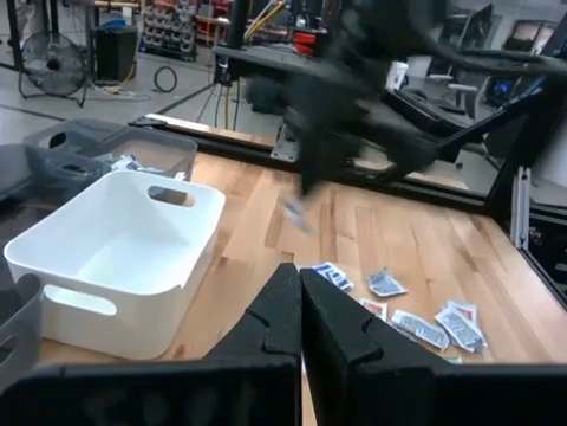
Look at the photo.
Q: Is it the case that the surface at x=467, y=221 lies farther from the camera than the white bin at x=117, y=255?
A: yes
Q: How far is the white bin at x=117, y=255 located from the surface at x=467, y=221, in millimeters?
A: Close to 655 millimeters.
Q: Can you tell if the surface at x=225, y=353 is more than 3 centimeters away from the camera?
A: yes
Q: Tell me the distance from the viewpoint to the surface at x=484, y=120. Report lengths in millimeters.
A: 772 millimeters, roughly.
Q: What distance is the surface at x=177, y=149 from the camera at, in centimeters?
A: Roughly 64.8 centimeters.
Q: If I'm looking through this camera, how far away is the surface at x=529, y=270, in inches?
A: 25.4 inches from the camera.
